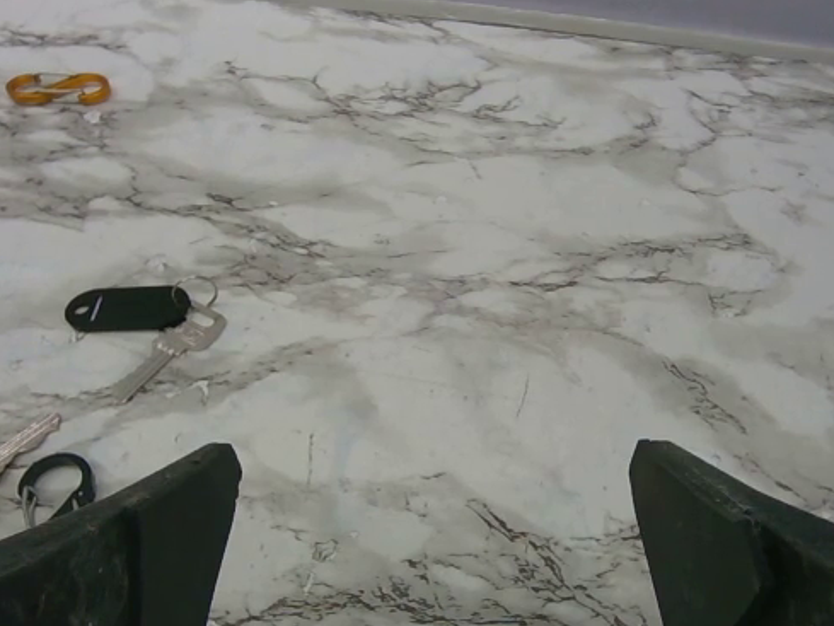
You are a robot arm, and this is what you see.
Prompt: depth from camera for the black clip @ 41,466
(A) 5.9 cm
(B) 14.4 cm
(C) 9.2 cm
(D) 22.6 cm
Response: D

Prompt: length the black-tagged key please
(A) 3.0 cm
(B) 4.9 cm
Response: B

